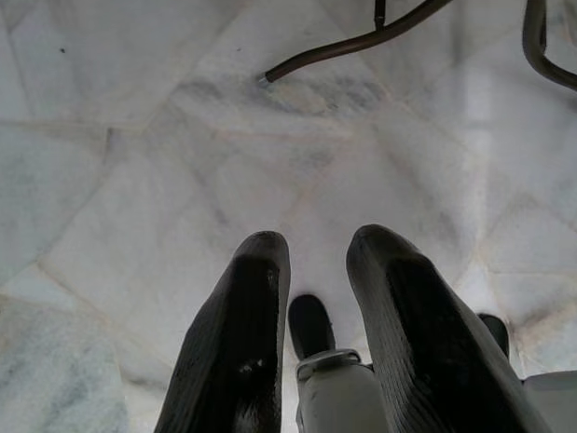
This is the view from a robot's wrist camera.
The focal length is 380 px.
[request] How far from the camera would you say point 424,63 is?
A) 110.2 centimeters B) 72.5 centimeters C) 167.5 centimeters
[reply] B
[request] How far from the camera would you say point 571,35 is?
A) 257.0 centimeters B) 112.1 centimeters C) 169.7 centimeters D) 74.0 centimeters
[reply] D
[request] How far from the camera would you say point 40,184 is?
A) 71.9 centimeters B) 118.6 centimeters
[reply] A
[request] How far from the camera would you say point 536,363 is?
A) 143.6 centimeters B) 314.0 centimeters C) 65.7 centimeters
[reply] C
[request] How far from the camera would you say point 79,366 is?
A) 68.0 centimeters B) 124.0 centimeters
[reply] A
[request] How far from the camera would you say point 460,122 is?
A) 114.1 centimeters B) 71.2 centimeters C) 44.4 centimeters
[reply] B
